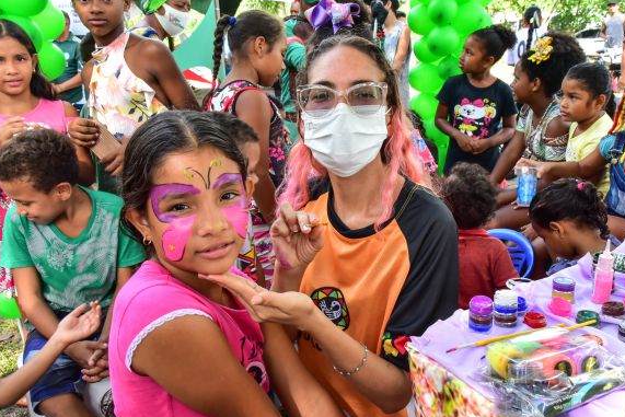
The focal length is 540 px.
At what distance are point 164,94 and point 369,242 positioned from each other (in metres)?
1.66

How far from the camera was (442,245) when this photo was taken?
145 cm

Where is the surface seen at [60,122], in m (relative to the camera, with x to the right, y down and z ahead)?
(-1.27, -0.44, 2.75)

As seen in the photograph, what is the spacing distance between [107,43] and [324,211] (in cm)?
191

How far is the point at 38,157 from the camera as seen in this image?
211 cm

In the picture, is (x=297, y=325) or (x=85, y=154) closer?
(x=297, y=325)

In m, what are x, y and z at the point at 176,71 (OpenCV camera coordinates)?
(-0.68, -0.69, 2.74)

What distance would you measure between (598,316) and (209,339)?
0.97m

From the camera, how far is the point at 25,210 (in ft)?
7.04

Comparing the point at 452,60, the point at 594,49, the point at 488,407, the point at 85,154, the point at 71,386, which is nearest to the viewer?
the point at 488,407

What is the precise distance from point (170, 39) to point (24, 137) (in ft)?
15.4

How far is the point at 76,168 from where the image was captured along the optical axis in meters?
2.24

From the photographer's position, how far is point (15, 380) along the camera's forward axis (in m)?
1.86

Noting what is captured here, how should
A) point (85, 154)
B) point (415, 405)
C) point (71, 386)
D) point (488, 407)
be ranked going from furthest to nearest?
1. point (85, 154)
2. point (71, 386)
3. point (415, 405)
4. point (488, 407)

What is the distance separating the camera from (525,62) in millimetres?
3872

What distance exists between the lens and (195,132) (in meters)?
1.40

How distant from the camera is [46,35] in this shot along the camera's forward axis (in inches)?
146

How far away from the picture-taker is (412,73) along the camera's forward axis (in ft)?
18.7

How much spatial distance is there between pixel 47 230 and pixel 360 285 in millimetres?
1395

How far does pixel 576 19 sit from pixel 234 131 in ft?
52.4

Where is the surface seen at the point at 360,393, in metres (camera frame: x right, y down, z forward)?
(0.13, 0.51, 1.47)

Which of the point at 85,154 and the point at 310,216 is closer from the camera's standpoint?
the point at 310,216
